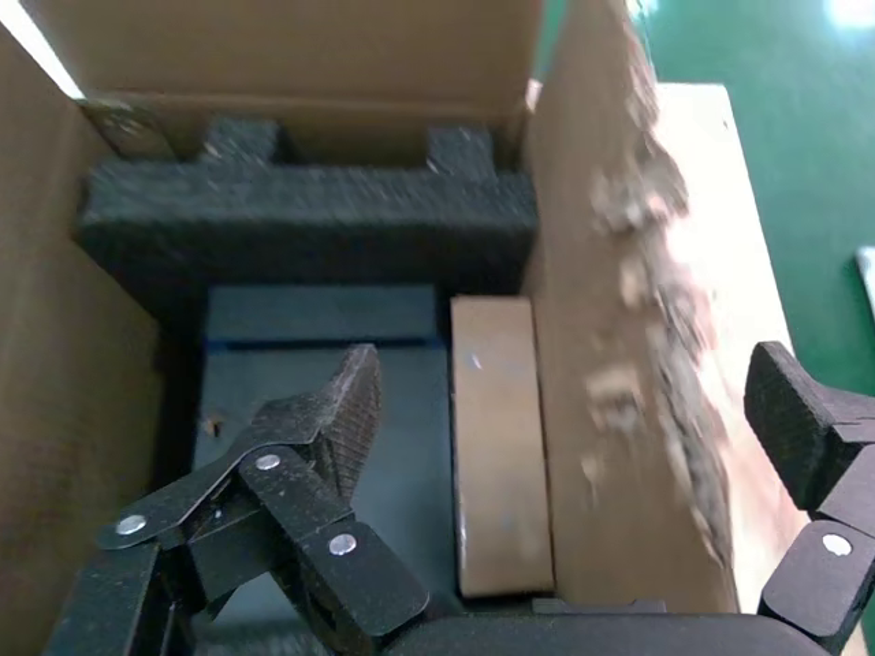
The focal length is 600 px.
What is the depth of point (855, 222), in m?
1.258
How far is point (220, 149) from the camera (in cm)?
35.4
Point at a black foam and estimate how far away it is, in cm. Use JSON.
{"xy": [301, 224], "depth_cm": 34.6}
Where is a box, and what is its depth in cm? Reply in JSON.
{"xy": [498, 446], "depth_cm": 36.0}
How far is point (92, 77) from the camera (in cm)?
34.2
